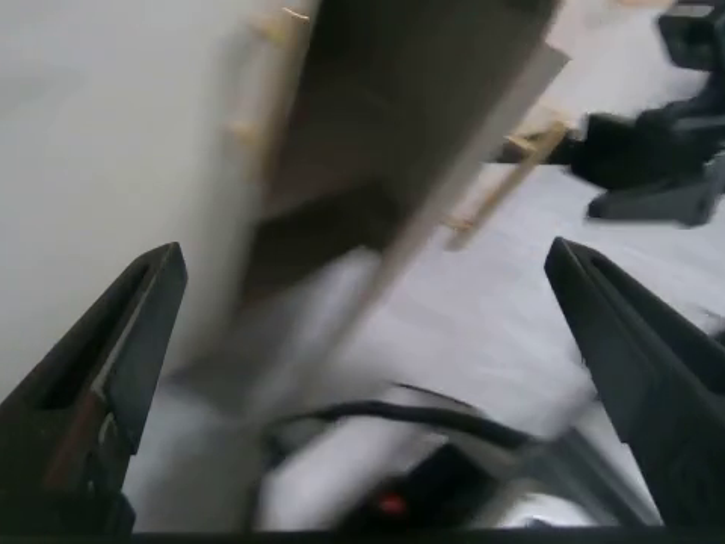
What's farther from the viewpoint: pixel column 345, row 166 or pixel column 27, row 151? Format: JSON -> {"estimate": "pixel column 345, row 166"}
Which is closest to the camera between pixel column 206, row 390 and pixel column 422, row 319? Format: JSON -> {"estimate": "pixel column 206, row 390"}
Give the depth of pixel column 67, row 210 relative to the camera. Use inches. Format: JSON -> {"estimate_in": 13.8}
